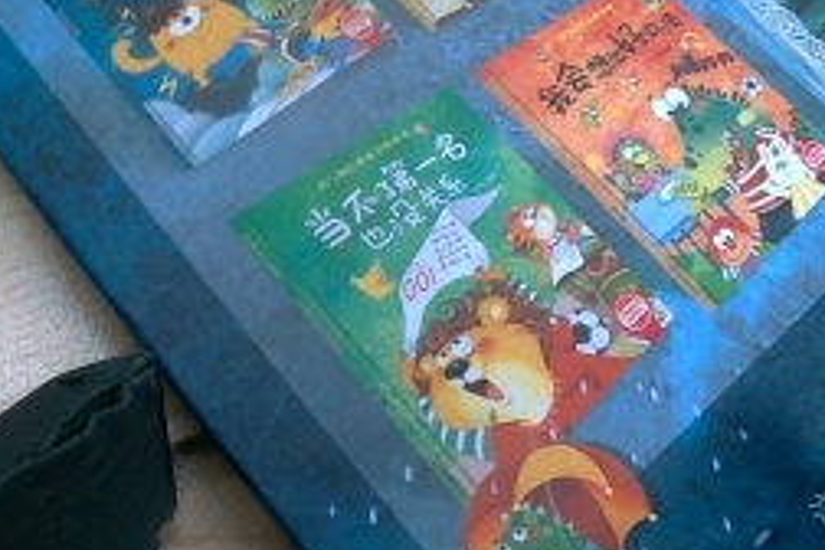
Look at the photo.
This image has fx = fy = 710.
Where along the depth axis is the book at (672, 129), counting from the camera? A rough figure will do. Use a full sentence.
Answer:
The distance from the camera to the book at (672, 129) is 11 centimetres.
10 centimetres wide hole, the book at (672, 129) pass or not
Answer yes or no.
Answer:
yes
